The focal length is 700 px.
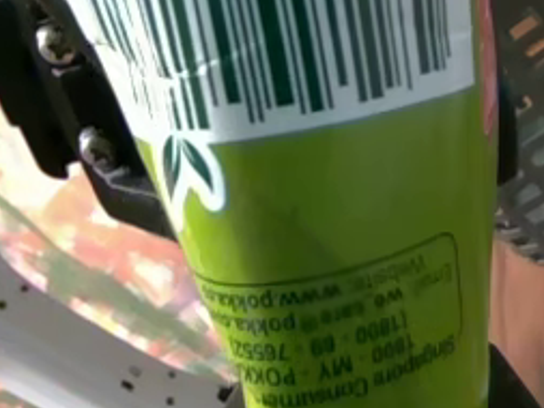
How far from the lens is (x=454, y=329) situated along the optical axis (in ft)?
0.208

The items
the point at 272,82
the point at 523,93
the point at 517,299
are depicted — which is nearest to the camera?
the point at 272,82

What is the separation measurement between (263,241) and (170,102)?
13 mm

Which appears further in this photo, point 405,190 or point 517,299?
point 517,299

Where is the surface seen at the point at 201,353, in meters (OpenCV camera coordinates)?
(-0.119, 0.260, 1.274)

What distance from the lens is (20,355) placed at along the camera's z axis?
17.60 inches

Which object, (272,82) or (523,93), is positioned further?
(523,93)

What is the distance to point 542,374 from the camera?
523mm

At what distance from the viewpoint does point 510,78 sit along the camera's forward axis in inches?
16.44

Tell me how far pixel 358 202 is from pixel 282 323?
1.3 cm

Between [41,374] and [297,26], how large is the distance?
441 millimetres

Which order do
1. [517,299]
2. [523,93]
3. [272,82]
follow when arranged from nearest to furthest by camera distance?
[272,82] < [523,93] < [517,299]

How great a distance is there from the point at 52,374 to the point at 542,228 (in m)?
0.348

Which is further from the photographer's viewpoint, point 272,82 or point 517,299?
point 517,299

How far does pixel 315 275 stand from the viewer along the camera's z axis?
58 mm

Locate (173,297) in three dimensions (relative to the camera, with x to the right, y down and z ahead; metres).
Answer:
(-0.160, 0.155, 1.219)

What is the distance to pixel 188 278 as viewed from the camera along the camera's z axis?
1.194 meters

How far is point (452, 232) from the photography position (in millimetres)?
60

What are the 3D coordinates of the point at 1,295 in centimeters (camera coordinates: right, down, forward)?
(-16.1, 5.4, 45.0)

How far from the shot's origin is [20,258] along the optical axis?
1227 mm

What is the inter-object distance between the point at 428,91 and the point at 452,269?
0.017 metres

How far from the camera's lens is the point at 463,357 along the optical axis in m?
0.065

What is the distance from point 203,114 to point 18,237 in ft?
4.004
